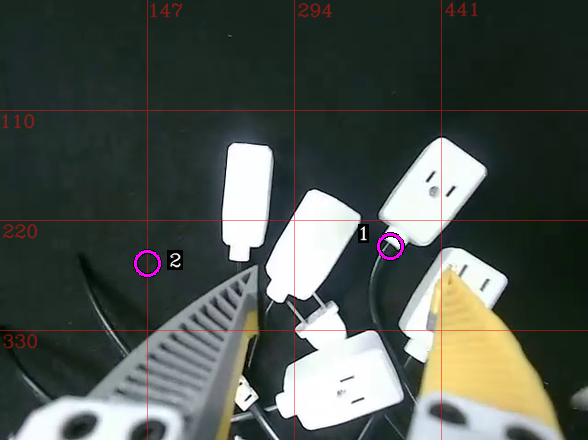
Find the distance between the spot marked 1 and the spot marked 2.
They're about 12.9 cm apart.
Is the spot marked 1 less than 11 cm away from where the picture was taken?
no
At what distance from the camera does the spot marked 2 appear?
Roughly 22.3 cm from the viewpoint.
